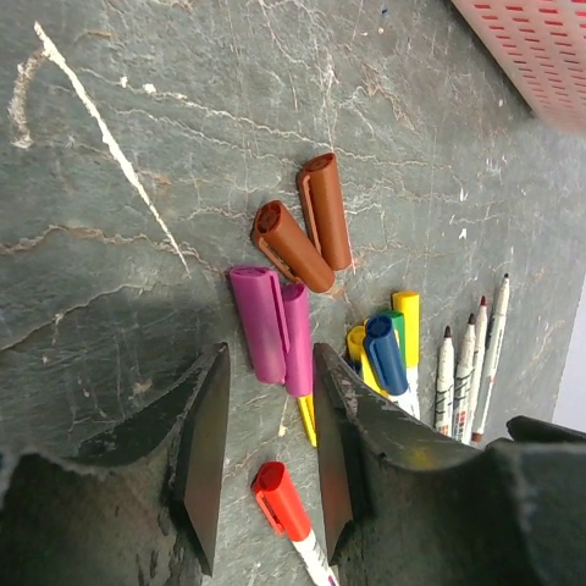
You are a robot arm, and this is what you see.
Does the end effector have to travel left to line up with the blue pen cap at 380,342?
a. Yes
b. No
b.
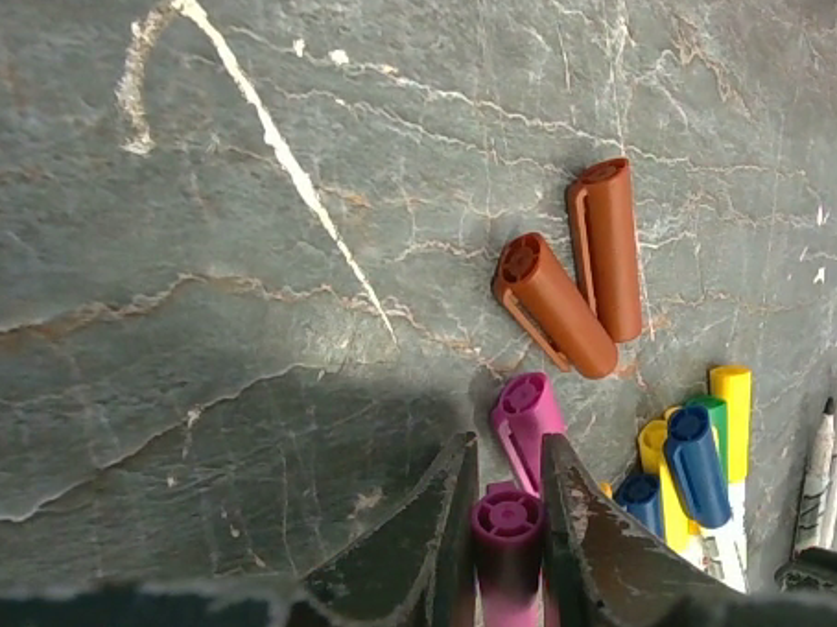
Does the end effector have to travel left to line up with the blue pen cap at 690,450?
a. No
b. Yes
a.
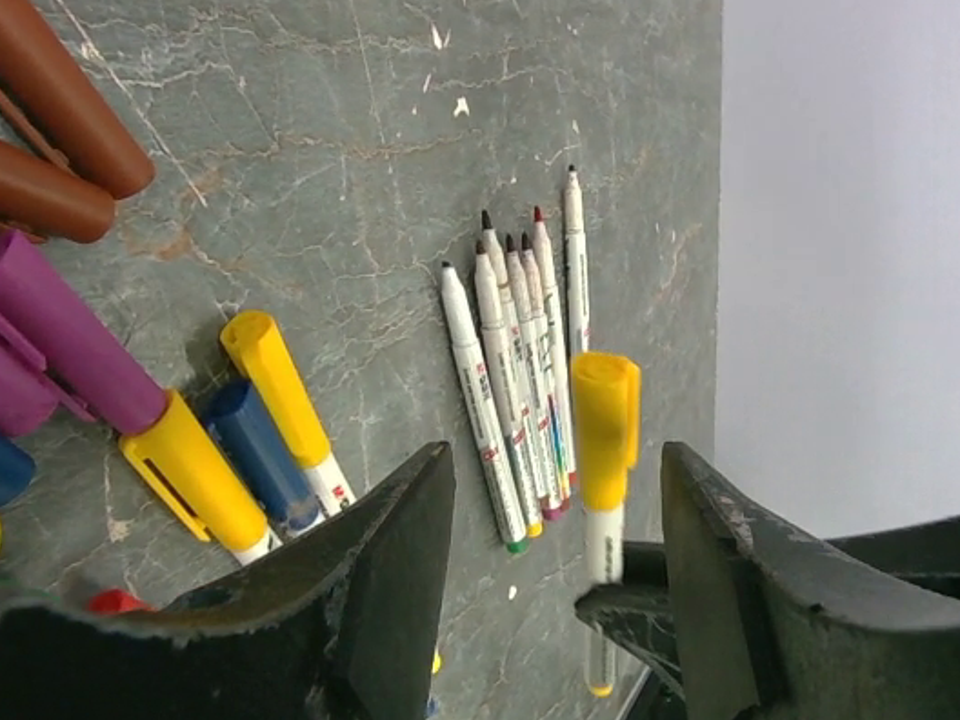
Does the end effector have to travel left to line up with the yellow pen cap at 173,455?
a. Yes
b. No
a.
